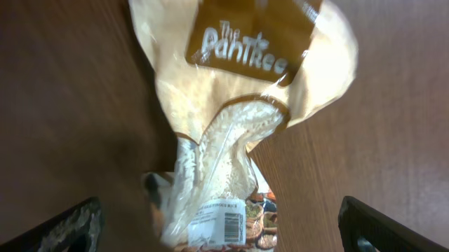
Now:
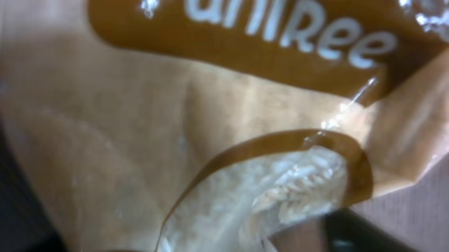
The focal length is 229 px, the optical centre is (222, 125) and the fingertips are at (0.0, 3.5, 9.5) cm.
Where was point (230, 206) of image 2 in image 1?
[228, 126]
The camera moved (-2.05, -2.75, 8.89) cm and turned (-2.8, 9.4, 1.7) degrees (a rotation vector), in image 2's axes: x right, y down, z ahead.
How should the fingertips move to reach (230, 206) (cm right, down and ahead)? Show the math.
Same point in image 1: (228, 126)
Lens distortion: small
Corrected for the turn = (228, 126) rotated by (2.8, -9.4, -1.7) degrees = (190, 115)
Disparity in y = 115 - 206 = -91 px
Pixels from centre = 115 - 125 = -10 px
Depth = (focal length × move down - pixels from centre × move ahead) / disparity = (229 × (-2.75) - (-10) × 8.89) / (-91) = (-629.75 - (-88.9)) / (-91) = -540.85 / (-91) = 5.9 cm
Right of the camera = (x - centre x) × depth / focal length = (230 - 222) × 5.9 / 229 = 0.2 cm
Down from the camera = (y - centre y) × depth / focal length = (206 - 125) × 5.9 / 229 = 2.1 cm
Offset = (right, down, depth) - fingertips = (0.2, 2.1, 5.9) - (0.0, 3.5, 9.5) = (0.2, -1.4, -3.6) cm
Between the fingers? no
